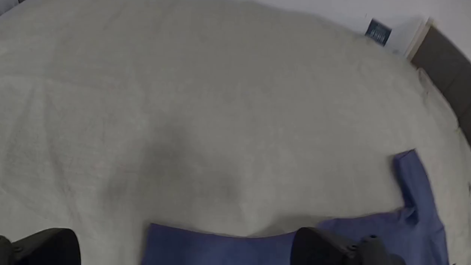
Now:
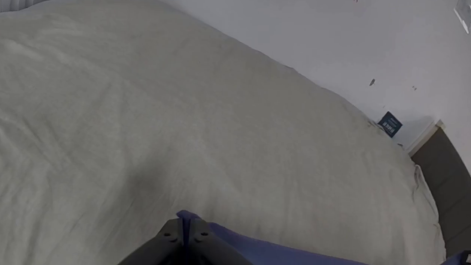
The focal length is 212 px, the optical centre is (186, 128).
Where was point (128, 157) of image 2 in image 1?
[58, 167]
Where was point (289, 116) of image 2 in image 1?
[256, 50]
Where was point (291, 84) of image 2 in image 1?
[253, 16]
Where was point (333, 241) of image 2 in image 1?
[347, 189]
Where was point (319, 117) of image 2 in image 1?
[295, 42]
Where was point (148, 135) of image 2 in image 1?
[77, 132]
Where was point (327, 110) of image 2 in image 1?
[303, 32]
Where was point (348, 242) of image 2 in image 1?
[367, 183]
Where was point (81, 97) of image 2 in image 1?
[8, 117]
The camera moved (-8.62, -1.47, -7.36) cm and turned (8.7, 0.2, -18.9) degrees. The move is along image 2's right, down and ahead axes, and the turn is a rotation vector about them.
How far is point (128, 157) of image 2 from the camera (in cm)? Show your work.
Match in image 1: (58, 167)
Lens distortion: too large to triangulate
Depth by eye ≈ 29.5 cm
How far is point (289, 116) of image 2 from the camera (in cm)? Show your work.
Match in image 1: (256, 50)
Lens distortion: too large to triangulate
Depth by eye ≈ 53.8 cm
